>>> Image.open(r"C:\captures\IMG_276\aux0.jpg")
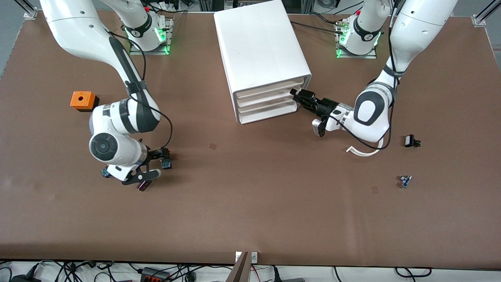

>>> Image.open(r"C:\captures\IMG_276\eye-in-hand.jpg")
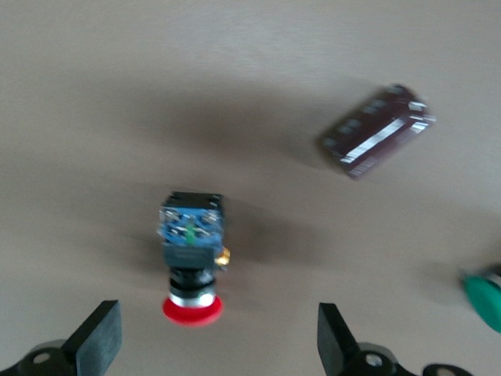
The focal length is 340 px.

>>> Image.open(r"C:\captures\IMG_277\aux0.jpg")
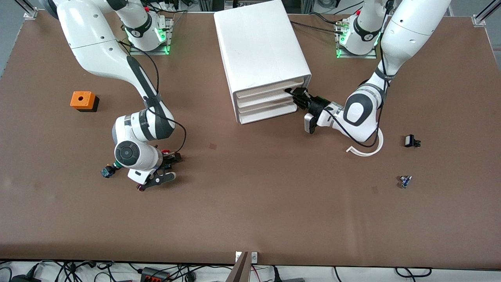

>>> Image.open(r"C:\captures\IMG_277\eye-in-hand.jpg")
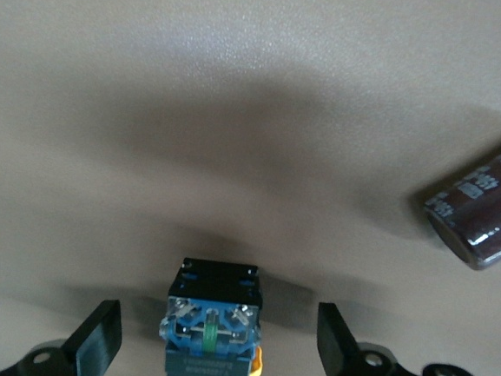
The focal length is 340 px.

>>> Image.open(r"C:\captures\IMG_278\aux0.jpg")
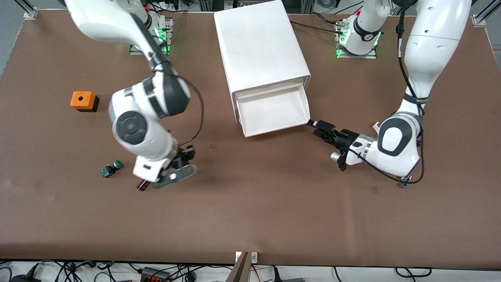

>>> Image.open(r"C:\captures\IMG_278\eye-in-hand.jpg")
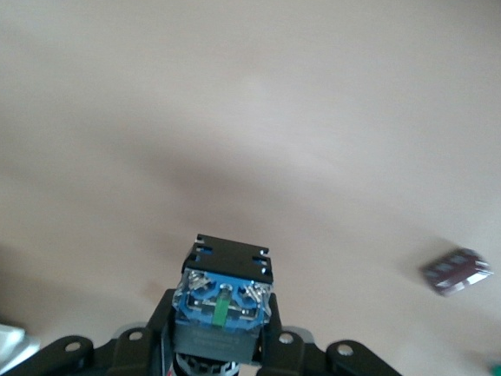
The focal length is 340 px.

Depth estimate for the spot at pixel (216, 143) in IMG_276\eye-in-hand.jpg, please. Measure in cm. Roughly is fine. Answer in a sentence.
I'd say 20 cm.
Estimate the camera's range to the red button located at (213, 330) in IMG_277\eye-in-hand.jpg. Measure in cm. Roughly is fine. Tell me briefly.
12 cm, roughly.
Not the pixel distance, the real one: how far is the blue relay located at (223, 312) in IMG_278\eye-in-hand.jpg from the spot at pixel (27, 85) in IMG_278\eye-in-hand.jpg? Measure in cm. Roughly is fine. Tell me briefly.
~34 cm
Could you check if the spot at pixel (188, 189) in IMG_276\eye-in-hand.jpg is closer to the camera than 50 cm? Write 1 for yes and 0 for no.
1
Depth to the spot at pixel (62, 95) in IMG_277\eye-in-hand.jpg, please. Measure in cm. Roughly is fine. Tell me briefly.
12 cm or so.
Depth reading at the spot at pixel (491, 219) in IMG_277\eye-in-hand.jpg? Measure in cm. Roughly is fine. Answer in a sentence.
It's roughly 11 cm from the lens.
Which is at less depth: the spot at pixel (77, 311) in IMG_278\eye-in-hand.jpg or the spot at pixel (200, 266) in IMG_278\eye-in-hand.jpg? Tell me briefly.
Looks like the spot at pixel (200, 266) in IMG_278\eye-in-hand.jpg.
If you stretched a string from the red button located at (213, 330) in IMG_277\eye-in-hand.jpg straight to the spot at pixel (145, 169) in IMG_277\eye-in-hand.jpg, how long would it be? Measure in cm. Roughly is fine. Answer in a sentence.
My estimate is 7 cm.
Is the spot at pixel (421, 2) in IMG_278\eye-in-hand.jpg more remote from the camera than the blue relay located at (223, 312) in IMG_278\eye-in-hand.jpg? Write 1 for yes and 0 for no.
1
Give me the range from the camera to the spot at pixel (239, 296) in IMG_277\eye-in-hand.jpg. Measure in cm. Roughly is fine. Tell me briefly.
Around 12 cm.
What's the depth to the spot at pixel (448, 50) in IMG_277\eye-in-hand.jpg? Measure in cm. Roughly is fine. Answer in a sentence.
The depth is 12 cm.
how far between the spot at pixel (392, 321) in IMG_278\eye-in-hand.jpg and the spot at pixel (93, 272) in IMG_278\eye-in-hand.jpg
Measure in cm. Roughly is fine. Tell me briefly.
Just about 33 cm.
